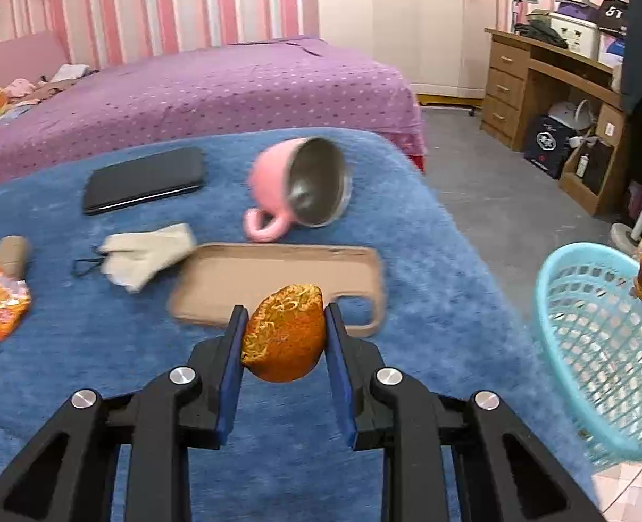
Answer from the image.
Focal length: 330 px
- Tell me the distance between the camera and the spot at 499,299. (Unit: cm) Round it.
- 23 centimetres
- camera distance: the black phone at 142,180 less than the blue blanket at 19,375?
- no
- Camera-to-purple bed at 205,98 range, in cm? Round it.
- 83 centimetres
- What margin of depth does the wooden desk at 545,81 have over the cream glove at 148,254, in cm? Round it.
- 118 centimetres
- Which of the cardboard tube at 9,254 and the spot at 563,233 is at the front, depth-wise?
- the cardboard tube at 9,254
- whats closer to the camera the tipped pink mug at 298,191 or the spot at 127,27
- the tipped pink mug at 298,191
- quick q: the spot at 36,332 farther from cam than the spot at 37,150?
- no
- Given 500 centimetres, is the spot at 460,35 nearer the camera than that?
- yes
